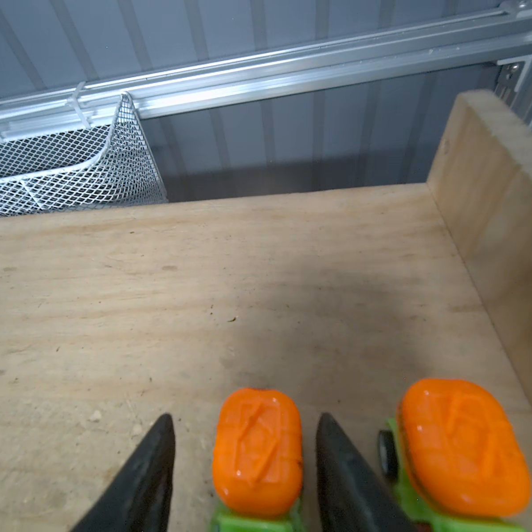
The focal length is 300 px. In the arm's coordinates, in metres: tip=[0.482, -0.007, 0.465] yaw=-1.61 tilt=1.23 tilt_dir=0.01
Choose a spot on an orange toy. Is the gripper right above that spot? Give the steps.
Orange toy: pixel (259, 427)
Going straight down, the gripper lands at: (242, 429)
Error right in the picture ≈ 0.007 m
Error up in the picture ≈ -0.003 m
Picture right, in the arm's axes = (cos(yaw), sin(yaw)) = (cos(-1.61), sin(-1.61)) = (-0.039, -0.999)
Picture up, in the arm's axes = (-sin(yaw), cos(yaw)) = (0.999, -0.039)
Move = error right × picture right + error up × picture up = 0.007 × (-0.039, -0.999) + (-0.003) × (0.999, -0.039) = (-0.003, -0.007) m
Target = tip + move = (0.482, -0.007) + (-0.003, -0.007) = (0.479, -0.014) m
Distance to move = √((-0.003)² + (-0.007)²) = 0.008 m
Lined up (within 0.02 m)? 0.008 < 0.02, so yes
